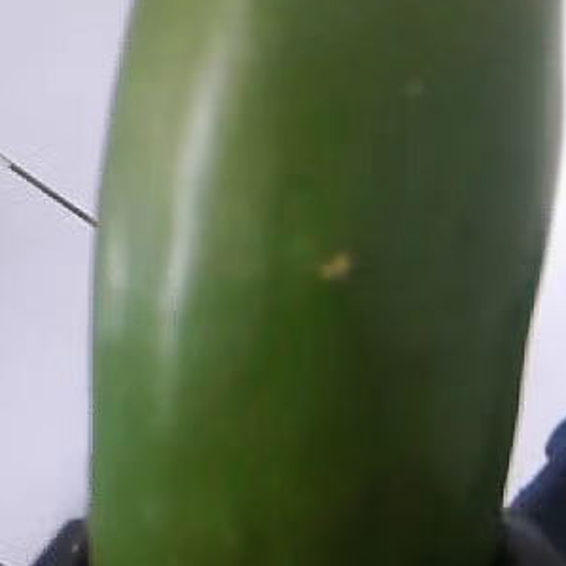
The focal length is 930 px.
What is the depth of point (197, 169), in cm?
7.5
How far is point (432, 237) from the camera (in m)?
0.08
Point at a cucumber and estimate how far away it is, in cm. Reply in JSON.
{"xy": [330, 152], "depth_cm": 7.4}
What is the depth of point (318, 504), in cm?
8.4
